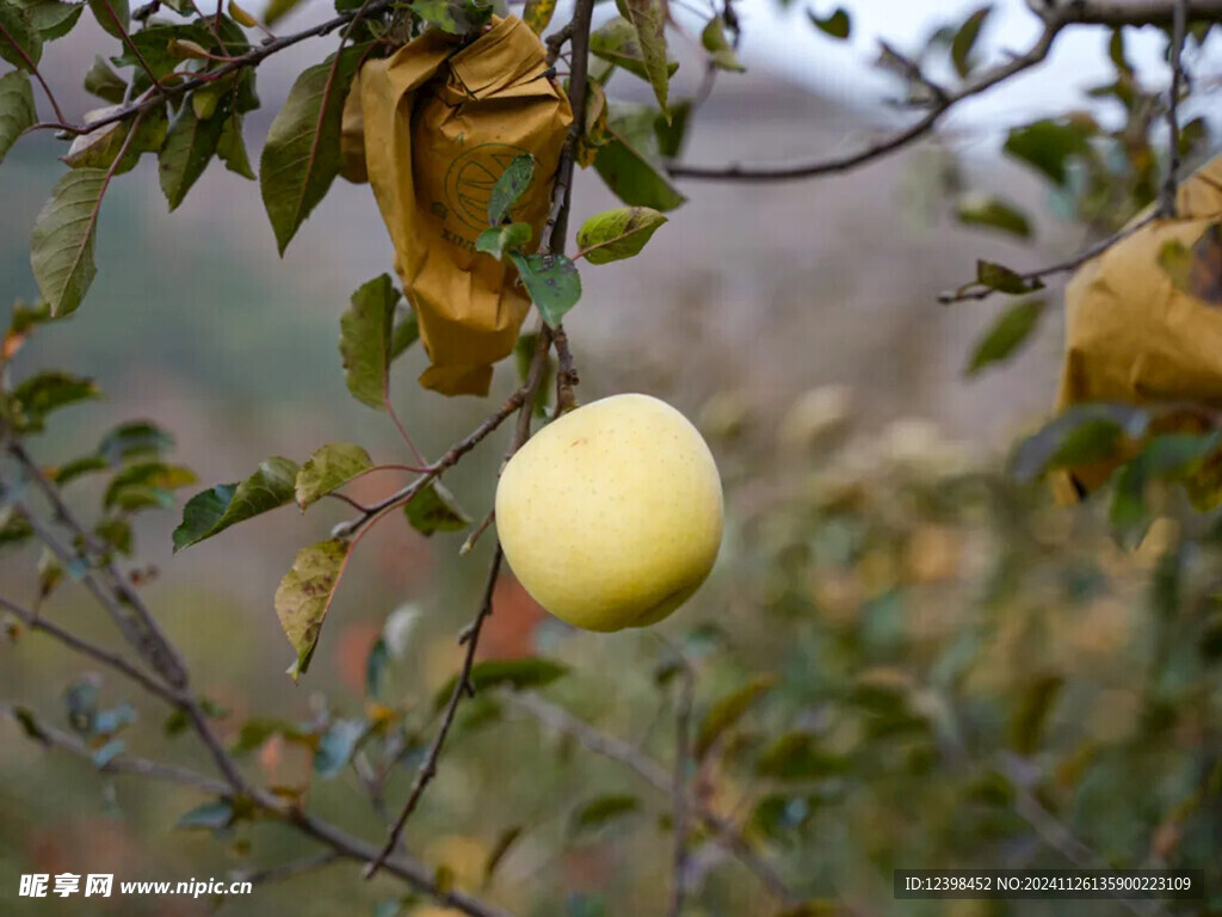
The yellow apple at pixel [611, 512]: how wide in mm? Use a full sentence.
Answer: The breadth of the yellow apple at pixel [611, 512] is about 81 millimeters.
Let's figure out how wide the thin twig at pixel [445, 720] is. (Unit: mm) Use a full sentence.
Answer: A gripper closing on the thin twig at pixel [445, 720] needs an opening of about 4 millimeters.
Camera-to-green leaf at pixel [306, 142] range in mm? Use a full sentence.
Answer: In camera coordinates, the green leaf at pixel [306, 142] has a depth of 557 millimeters.
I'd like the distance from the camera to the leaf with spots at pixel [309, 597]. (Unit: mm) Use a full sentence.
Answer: The range from the camera to the leaf with spots at pixel [309, 597] is 520 millimeters.
